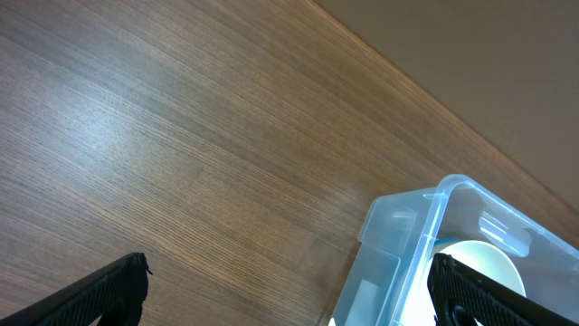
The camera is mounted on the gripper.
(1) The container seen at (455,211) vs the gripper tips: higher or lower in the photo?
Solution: The container seen at (455,211) is higher in the photo.
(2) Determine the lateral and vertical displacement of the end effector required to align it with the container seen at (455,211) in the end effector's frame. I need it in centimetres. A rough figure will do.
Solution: It's 20 cm to the right and 14 cm down.
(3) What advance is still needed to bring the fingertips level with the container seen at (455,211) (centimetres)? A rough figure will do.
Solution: Something like 23 cm.
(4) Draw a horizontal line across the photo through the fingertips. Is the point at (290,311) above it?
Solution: No.
